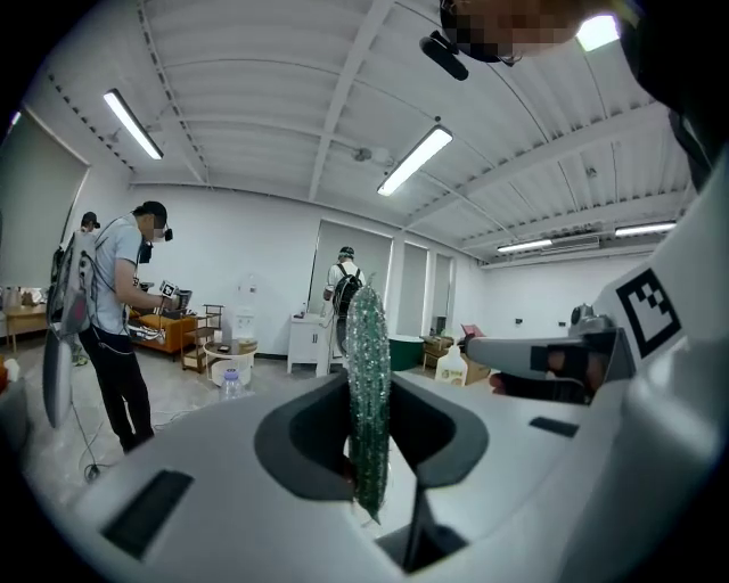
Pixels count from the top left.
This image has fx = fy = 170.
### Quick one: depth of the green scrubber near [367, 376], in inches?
3.2 in.

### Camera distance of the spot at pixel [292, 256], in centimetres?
248.7 cm.

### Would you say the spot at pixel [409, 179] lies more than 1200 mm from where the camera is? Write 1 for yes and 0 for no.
1

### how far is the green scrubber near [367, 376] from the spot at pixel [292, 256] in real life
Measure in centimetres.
271.4 cm.

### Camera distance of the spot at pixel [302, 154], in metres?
1.673 m.

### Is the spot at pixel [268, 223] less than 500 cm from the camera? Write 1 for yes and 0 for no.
1

